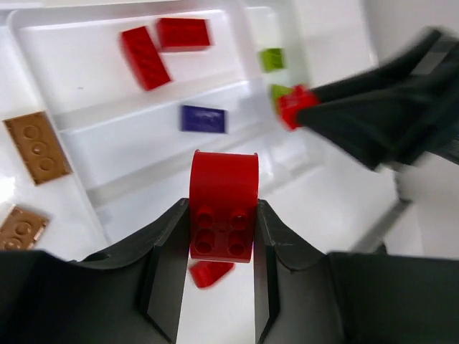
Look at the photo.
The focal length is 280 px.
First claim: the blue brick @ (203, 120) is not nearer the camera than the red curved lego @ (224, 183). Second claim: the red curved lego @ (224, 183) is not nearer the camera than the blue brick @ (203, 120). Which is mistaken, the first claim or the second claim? the second claim
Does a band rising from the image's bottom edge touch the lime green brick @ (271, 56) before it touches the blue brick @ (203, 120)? no
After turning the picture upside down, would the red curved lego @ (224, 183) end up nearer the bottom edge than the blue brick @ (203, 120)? no
